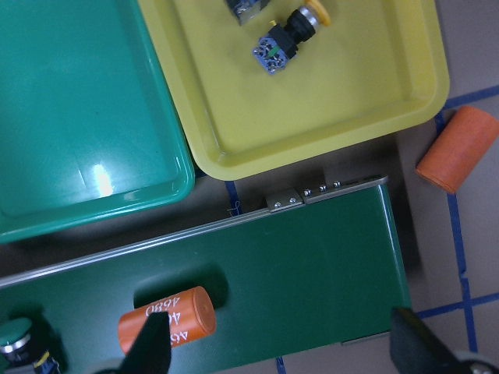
> Need the vertical delta between the gripper's pointing axis and the green button in end-effector coordinates. Answer in cm. Return JSON. Use signs: + is up.
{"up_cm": -10.4}
> Side offset from my fingertips to the green button (cm)? Return JSON. Positive means right.
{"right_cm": -24.4}
> How far ahead of the fingertips, in the direction they point, is the green button (cm)? Return JSON.
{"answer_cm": 18.1}
